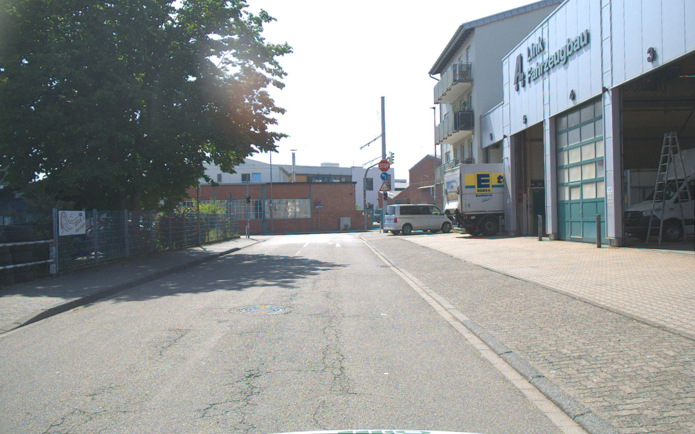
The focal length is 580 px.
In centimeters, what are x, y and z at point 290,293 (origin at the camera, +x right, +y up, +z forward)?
(-120, -147, 1125)

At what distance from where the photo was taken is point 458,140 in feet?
131

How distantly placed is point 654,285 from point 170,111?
56.7 feet

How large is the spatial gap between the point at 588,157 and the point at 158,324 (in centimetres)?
1693

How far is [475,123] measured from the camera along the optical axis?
35.1m

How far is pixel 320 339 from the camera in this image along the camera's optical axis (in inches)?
283

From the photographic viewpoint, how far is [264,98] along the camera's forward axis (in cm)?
2470

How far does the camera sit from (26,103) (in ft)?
64.8

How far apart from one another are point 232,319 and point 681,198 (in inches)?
643

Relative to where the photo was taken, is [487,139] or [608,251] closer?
[608,251]

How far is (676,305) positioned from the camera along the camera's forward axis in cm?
798

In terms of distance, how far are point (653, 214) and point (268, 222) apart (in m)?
47.3

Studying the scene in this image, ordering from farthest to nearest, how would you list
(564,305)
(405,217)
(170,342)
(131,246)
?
1. (405,217)
2. (131,246)
3. (564,305)
4. (170,342)

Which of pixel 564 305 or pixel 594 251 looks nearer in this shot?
pixel 564 305

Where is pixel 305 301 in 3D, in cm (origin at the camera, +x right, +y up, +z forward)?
(-83, -147, 1022)

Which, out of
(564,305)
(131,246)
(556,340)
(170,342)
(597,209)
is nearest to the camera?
(556,340)

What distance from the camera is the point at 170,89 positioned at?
22.8m

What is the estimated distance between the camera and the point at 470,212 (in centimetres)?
3024

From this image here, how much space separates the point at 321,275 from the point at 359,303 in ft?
16.4

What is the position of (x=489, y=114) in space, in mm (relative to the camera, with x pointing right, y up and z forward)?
(7606, 5233, 32556)

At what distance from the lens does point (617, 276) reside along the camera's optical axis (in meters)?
11.5

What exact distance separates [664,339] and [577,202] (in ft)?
53.3

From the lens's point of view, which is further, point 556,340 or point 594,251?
point 594,251
